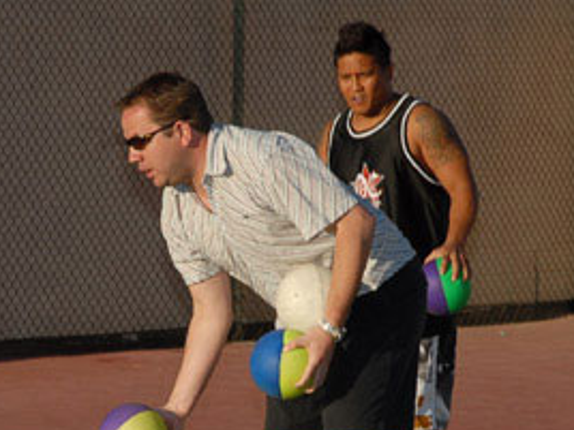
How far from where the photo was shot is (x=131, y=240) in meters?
18.1

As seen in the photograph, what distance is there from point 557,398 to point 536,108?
17.2 feet

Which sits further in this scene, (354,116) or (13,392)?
(13,392)

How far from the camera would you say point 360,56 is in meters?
9.95

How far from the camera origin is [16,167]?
57.4 ft

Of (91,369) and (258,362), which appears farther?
(91,369)

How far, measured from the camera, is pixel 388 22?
1930 centimetres

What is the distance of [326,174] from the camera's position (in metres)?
7.83

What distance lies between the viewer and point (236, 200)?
312 inches

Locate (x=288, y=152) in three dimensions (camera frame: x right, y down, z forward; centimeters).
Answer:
(0, -18, 786)

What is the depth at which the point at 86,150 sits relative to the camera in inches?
702

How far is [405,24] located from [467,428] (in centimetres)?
588

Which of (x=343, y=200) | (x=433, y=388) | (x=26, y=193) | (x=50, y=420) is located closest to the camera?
(x=343, y=200)

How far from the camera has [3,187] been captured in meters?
17.4

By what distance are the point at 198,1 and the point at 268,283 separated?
33.8 feet

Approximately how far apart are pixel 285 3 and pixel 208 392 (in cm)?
417

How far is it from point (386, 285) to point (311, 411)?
45 cm

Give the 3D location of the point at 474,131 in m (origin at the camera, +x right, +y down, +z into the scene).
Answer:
(1.39, -0.62, 19.87)

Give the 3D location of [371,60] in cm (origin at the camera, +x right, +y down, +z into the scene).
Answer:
(31, -57, 998)

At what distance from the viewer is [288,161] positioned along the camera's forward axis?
308 inches

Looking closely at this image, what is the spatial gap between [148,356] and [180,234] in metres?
9.59

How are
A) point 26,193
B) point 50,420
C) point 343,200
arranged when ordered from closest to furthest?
point 343,200
point 50,420
point 26,193
